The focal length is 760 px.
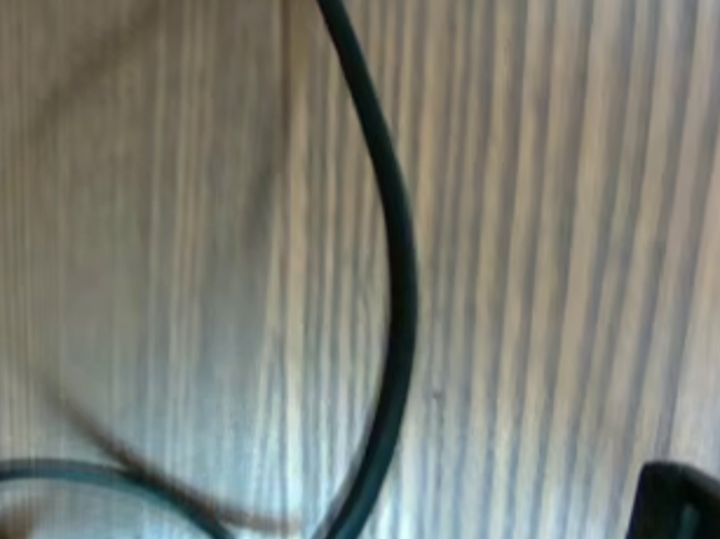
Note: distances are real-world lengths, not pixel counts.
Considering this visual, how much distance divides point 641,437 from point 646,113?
0.09 meters

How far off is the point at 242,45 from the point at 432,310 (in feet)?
0.28

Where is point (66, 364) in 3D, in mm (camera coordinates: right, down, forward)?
(-86, 28, 216)

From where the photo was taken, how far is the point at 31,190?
0.658 ft

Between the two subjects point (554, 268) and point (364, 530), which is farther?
point (364, 530)

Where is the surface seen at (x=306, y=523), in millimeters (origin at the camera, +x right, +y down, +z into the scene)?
(-17, 76, 232)

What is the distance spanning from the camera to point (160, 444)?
224 mm

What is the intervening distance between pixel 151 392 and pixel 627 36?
159mm

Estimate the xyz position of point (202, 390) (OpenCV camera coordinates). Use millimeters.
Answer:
(-46, 35, 219)

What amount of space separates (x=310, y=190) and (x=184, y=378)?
6.6cm

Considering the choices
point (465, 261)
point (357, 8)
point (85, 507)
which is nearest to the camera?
point (357, 8)

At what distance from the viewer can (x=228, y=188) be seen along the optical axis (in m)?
0.20

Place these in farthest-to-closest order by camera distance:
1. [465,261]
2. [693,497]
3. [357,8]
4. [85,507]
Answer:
[85,507] > [465,261] > [357,8] > [693,497]

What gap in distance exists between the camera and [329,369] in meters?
0.22

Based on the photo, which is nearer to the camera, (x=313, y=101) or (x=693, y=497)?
(x=693, y=497)

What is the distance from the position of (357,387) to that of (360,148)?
0.07 meters

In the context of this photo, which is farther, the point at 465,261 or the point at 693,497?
the point at 465,261

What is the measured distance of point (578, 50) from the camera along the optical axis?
0.625 feet

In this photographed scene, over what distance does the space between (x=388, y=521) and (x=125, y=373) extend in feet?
0.29

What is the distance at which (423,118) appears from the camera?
196 mm

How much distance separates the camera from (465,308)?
0.693ft

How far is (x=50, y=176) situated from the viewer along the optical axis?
199 mm

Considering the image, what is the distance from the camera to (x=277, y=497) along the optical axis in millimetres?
229
